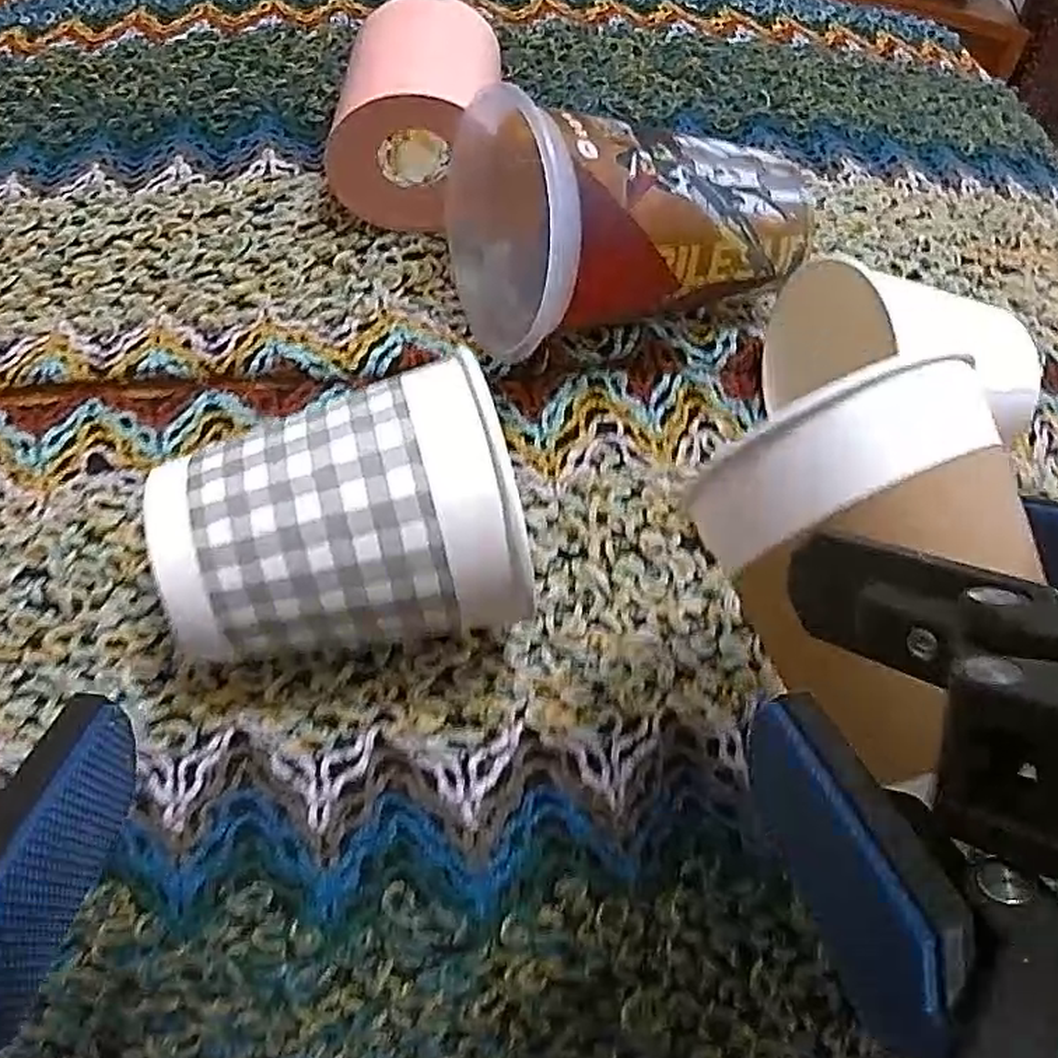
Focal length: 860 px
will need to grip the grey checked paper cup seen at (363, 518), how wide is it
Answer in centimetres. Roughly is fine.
6 centimetres.
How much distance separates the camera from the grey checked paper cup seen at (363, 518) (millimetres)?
186 millimetres.
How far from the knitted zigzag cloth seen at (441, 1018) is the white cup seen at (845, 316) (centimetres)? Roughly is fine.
23 centimetres.
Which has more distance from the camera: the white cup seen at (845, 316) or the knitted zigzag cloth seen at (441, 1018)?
The white cup.
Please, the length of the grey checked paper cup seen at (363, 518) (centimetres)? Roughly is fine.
8 centimetres.
